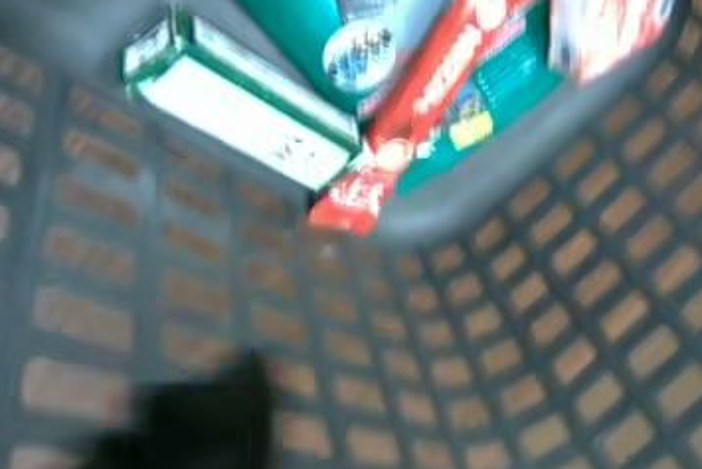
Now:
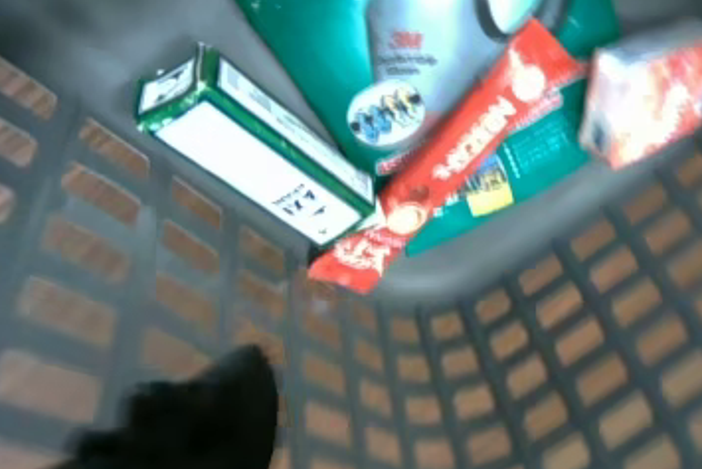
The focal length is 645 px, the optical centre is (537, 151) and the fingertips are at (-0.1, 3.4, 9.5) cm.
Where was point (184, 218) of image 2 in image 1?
[182, 175]
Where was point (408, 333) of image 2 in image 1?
[412, 267]
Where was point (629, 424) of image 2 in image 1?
[628, 319]
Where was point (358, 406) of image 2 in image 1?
[373, 333]
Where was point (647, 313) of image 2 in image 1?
[634, 218]
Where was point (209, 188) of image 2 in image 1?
[201, 146]
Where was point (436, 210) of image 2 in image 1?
[421, 145]
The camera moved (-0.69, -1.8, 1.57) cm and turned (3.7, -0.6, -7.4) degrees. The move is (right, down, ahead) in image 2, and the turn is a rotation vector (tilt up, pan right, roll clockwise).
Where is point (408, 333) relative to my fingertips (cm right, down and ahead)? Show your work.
Same point in image 1: (412, 267)
Lens distortion: small
Corrected for the turn = (412, 267) rotated by (-3.7, 0.6, 7.4) degrees = (401, 293)
Disparity in y = 293 - 333 = -40 px
Pixels from centre = 293 - 151 = 142 px
Depth = (focal length * move down - pixels from centre * move ahead) / disparity = (645 * (-1.8) - 142 * 1.57) / (-40) = (-1161 - 222.94) / (-40) = -1383.94 / (-40) = 34.6 cm
Right of the camera = (x - centre x) * depth / focal length = (408 - 537) * 34.6 / 645 = -6.9 cm
Down from the camera = (y - centre y) * depth / focal length = (333 - 151) * 34.6 / 645 = 9.8 cm
Offset = (right, down, depth) - fingertips = (-6.9, 9.8, 34.6) - (-0.1, 3.4, 9.5) = (-6.8, 6.4, 25.1) cm
Between the fingers? no
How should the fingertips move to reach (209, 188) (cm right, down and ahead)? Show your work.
Same point in image 1: (201, 146)
Lens distortion: small
Corrected for the turn = (201, 146) rotated by (-3.7, 0.6, 7.4) degrees = (210, 145)
Disparity in y = 145 - 188 = -43 px
Pixels from centre = 145 - 151 = -6 px
Depth = (focal length * move down - pixels from centre * move ahead) / disparity = (645 * (-1.8) - (-6) * 1.57) / (-43) = (-1161 - (-9.42)) / (-43) = -1151.58 / (-43) = 26.8 cm
Right of the camera = (x - centre x) * depth / focal length = (209 - 537) * 26.8 / 645 = -13.6 cm
Down from the camera = (y - centre y) * depth / focal length = (188 - 151) * 26.8 / 645 = 1.5 cm
Offset = (right, down, depth) - fingertips = (-13.6, 1.5, 26.8) - (-0.1, 3.4, 9.5) = (-13.5, -1.9, 17.3) cm
Between the fingers? no
